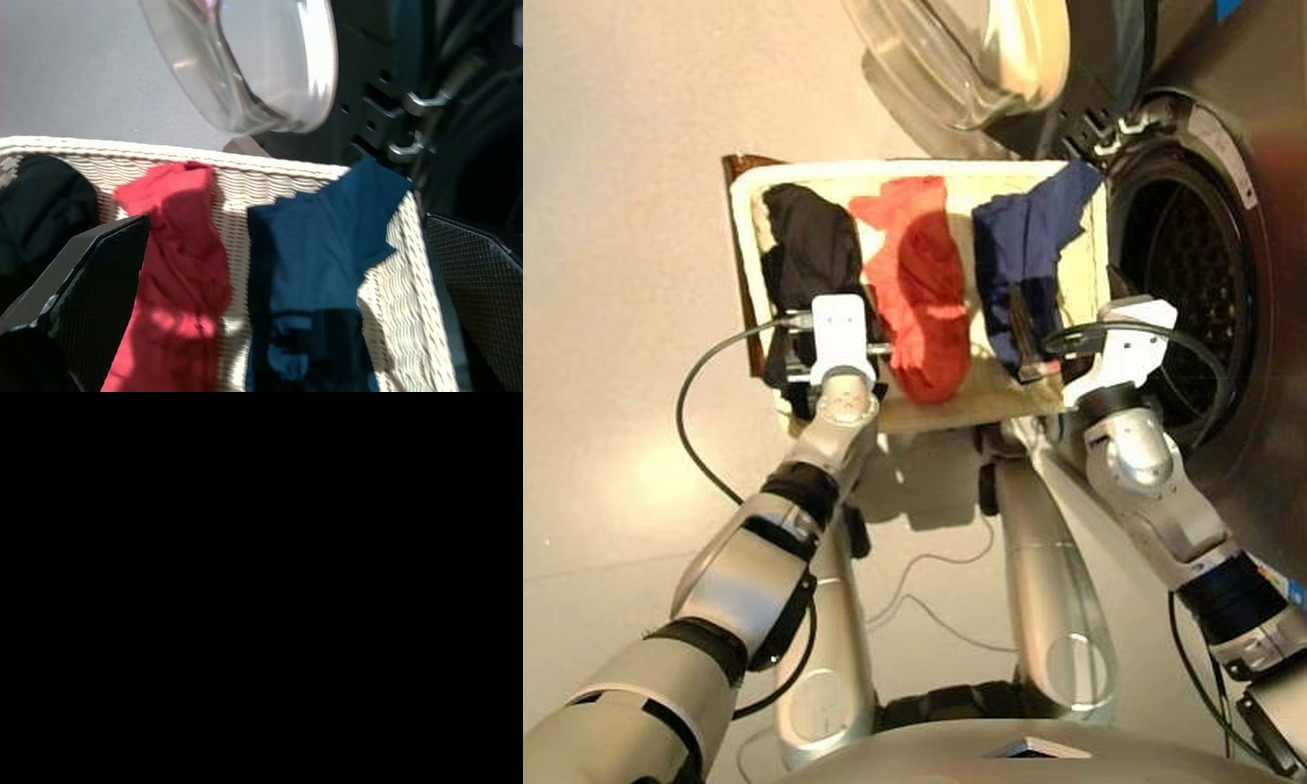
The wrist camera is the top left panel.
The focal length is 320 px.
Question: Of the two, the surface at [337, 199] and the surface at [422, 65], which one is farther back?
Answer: the surface at [337, 199]

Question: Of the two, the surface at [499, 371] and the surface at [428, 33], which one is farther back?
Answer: the surface at [428, 33]

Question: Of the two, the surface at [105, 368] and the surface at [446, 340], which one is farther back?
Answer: the surface at [446, 340]

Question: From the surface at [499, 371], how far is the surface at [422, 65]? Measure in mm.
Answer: 197 mm

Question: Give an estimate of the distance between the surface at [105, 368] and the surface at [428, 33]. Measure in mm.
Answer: 237 mm

